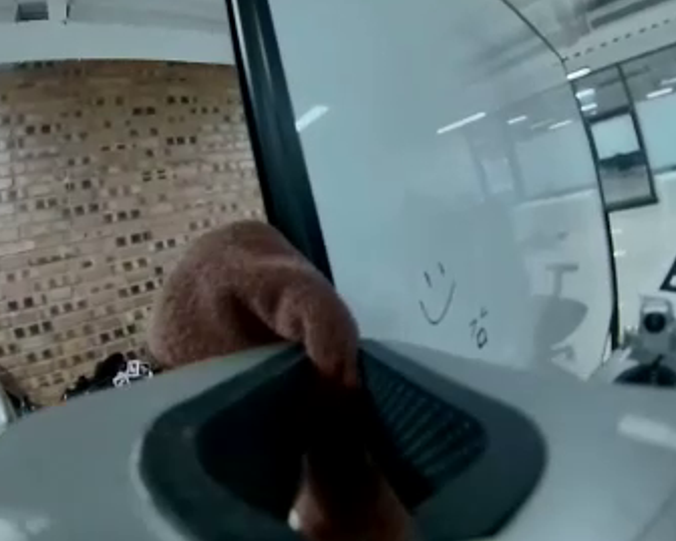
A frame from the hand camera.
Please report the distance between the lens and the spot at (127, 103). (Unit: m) 1.110 meters.
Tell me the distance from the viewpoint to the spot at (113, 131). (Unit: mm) 1090 millimeters.
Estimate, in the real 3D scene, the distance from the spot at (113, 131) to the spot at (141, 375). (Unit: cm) 107.6 centimeters.
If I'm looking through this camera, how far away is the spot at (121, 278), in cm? 118.8 centimeters.
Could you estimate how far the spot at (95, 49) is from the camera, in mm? 945 millimeters.
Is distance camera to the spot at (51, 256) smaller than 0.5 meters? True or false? False.
